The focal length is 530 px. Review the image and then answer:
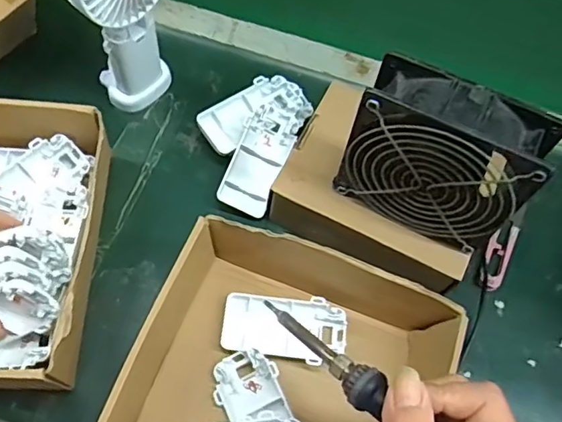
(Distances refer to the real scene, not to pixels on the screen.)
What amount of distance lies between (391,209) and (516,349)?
0.531 feet

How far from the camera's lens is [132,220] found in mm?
455

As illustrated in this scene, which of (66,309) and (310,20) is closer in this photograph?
(66,309)

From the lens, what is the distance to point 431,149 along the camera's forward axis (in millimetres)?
347

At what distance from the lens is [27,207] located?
407 millimetres

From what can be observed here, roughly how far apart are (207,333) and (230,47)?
295 mm

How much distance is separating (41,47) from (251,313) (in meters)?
0.338

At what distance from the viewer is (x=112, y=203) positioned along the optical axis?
1.512 ft

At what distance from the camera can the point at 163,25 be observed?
0.542 meters

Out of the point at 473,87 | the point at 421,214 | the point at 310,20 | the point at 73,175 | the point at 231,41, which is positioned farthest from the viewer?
the point at 310,20

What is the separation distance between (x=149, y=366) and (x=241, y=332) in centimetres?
7.5

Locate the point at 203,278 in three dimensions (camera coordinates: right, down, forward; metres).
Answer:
(-0.066, 0.056, 0.437)

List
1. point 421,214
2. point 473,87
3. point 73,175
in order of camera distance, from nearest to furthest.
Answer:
point 473,87 → point 421,214 → point 73,175

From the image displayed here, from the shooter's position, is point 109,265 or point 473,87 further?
point 109,265

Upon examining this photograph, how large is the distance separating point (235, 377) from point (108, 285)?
12.8cm

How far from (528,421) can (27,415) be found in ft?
1.273

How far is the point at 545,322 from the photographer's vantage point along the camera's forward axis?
462 millimetres

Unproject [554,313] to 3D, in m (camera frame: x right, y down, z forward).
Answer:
(0.235, 0.090, 0.469)

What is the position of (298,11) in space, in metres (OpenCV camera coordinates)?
(0.019, -0.254, 0.700)

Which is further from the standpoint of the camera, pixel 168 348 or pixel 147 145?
pixel 147 145

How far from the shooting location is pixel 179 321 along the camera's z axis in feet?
1.375

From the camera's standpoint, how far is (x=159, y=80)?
1.658ft

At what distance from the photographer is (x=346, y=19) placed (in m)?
0.708
